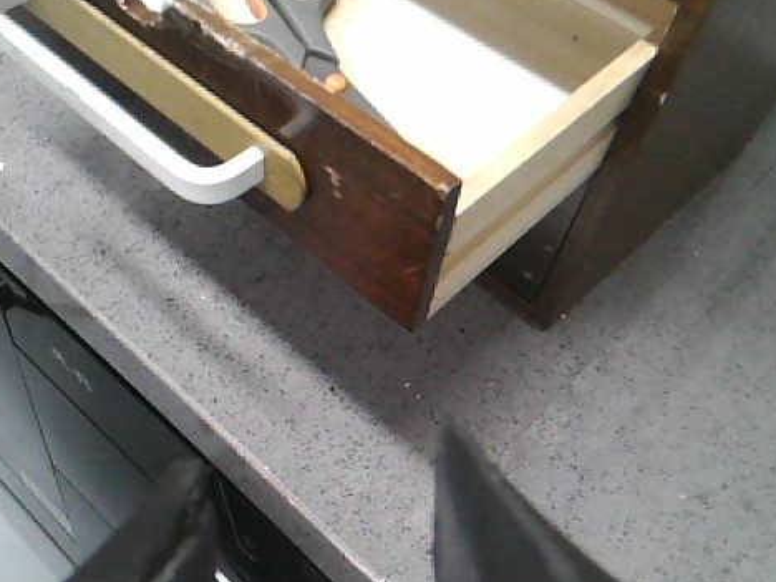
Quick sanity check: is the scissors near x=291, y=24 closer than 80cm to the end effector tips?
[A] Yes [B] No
[A]
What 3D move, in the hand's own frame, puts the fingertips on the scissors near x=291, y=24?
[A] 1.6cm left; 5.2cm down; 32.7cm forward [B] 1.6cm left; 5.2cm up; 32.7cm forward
[B]
